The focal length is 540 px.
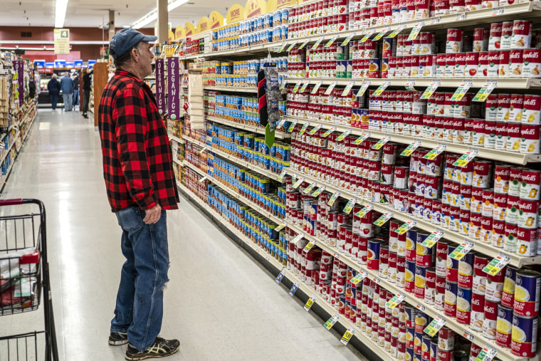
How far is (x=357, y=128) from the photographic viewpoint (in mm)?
3314

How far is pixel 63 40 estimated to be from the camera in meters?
20.8

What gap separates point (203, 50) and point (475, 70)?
16.2 ft

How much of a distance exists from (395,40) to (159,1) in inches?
286

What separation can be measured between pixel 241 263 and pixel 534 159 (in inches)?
135

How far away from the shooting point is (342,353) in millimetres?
3455

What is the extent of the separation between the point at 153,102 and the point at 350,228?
4.86 feet

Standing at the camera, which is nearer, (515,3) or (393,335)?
(515,3)

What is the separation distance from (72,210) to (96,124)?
1098 centimetres

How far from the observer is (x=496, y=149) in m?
2.30

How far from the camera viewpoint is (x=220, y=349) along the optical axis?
3.48 metres

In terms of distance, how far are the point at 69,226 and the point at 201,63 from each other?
2.56 meters

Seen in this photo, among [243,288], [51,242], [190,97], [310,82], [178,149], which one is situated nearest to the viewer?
[310,82]

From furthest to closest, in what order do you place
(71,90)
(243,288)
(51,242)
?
1. (71,90)
2. (51,242)
3. (243,288)

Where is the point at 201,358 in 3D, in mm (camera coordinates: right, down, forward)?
(-431, 1104, 3377)

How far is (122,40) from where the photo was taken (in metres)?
3.08

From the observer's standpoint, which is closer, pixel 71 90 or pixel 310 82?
pixel 310 82

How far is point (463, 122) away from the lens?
2480 millimetres

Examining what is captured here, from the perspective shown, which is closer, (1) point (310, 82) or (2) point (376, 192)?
(2) point (376, 192)

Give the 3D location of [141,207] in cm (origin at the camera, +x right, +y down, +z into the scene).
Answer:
(-71, 15, 299)

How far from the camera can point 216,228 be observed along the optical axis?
636 cm

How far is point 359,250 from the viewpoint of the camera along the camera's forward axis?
338cm

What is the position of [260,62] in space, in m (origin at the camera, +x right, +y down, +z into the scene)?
(-0.09, -1.07, 4.95)
